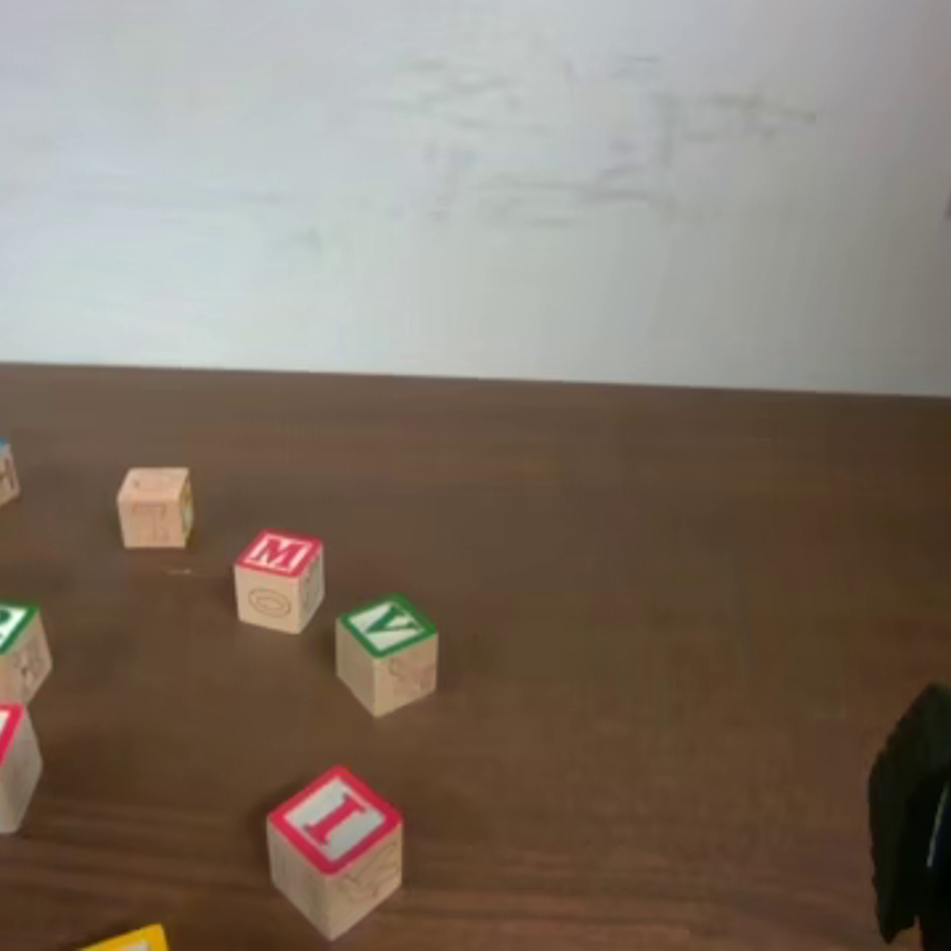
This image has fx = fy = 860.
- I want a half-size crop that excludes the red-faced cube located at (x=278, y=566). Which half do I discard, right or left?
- left
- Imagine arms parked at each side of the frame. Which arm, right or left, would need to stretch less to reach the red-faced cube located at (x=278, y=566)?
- left
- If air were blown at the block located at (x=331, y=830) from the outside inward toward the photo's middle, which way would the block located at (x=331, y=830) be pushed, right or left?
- right
